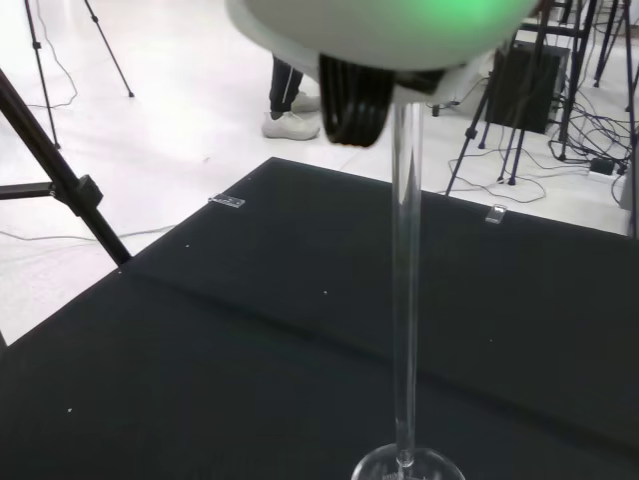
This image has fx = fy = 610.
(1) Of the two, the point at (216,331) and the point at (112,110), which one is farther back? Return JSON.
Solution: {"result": "point at (112,110)"}
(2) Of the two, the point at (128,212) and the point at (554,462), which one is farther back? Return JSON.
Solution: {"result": "point at (128,212)"}
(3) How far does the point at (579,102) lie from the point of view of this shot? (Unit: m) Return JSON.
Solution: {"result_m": 3.38}
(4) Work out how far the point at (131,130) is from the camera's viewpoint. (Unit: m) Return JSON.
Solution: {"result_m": 2.98}
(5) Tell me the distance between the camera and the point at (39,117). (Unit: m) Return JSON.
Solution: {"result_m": 3.07}
